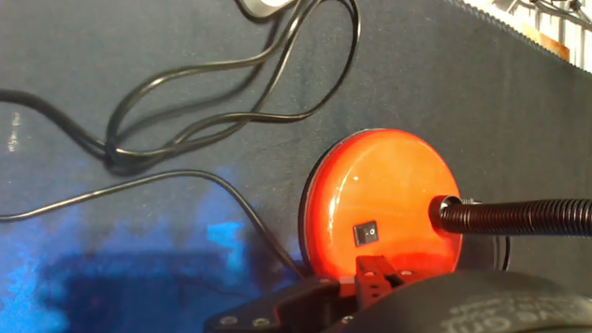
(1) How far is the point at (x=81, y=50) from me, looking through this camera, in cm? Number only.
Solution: 23.5
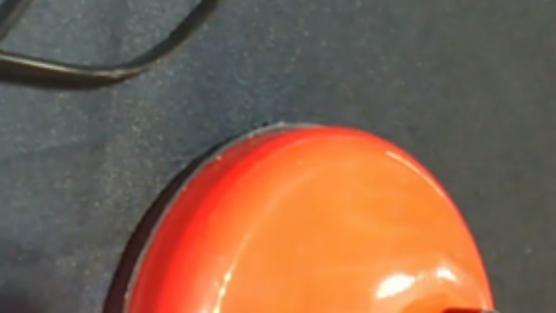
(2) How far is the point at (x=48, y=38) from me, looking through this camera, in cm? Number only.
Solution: 20.9
